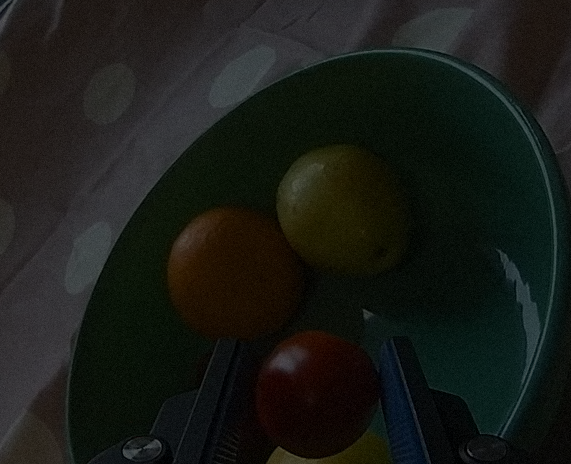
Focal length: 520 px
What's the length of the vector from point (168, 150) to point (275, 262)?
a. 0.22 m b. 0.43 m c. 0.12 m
a.
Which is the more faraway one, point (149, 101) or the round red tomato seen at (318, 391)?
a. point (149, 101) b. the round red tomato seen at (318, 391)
a.
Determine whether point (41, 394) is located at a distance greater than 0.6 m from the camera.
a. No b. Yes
a.
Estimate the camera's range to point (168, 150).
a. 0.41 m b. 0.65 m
a.
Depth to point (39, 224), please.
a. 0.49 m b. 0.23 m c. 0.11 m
a.
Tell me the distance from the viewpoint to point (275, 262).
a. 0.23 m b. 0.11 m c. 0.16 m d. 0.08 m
a.
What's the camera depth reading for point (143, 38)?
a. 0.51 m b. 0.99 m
a.
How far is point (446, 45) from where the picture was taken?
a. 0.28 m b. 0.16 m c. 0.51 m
a.
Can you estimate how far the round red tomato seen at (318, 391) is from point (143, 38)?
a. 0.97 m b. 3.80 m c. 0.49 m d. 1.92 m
c.
